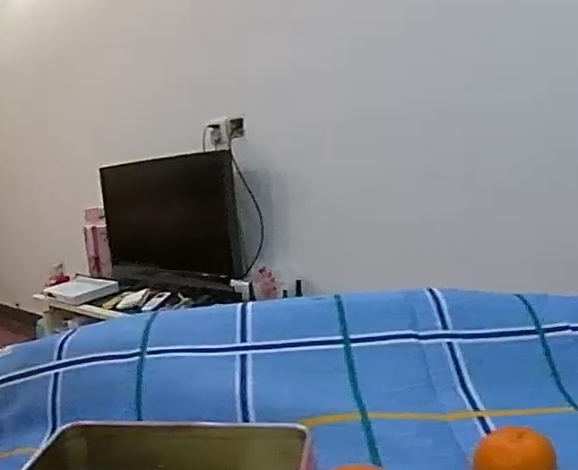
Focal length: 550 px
**Question:** Checking: how far is the tangerine seen at (513, 462) from my camera right now? In feet, please.
**Answer:** 0.8 feet.

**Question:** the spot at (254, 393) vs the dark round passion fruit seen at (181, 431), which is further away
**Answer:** I don't see a dark round passion fruit.

